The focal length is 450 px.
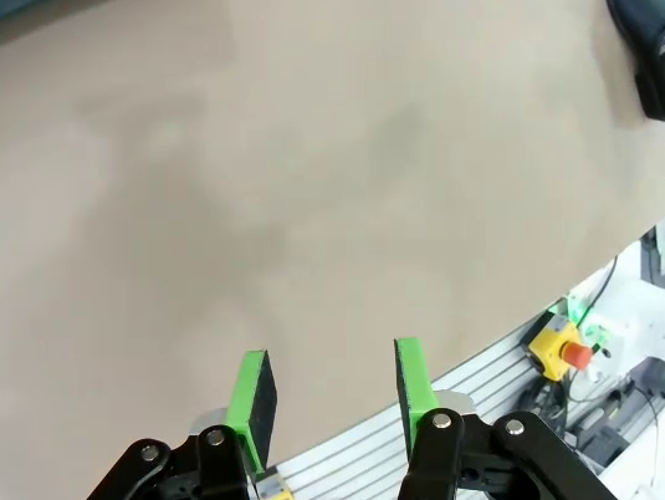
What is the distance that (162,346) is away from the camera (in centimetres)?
30.8

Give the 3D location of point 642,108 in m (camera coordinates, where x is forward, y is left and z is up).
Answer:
(0.480, -0.411, 0.186)

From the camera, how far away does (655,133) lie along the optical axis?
1.653 feet

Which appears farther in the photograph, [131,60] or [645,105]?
[645,105]

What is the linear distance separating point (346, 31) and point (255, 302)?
21.3 centimetres

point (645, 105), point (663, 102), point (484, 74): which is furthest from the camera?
point (645, 105)

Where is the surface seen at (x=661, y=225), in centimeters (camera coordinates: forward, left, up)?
(211.5, -189.7, 13.5)

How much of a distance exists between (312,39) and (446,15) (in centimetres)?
12.6

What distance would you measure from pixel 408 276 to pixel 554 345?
377 millimetres

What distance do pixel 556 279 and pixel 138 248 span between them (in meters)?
0.420

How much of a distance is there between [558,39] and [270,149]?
0.329m

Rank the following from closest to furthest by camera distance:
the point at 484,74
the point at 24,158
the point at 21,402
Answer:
the point at 24,158, the point at 21,402, the point at 484,74

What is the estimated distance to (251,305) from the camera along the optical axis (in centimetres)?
32.9

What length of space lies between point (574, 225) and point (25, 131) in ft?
1.712

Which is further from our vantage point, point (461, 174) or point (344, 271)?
point (461, 174)

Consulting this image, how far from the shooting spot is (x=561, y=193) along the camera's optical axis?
437mm

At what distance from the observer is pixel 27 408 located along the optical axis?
27.3 centimetres

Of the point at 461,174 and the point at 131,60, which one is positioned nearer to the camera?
the point at 131,60

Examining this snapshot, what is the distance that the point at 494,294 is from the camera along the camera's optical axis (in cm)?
42.5

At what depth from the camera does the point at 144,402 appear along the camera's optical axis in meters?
0.310

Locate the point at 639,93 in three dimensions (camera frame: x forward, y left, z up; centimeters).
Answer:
(47.0, -40.2, 20.3)

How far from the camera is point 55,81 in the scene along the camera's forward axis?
0.240m

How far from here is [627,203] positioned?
497 mm
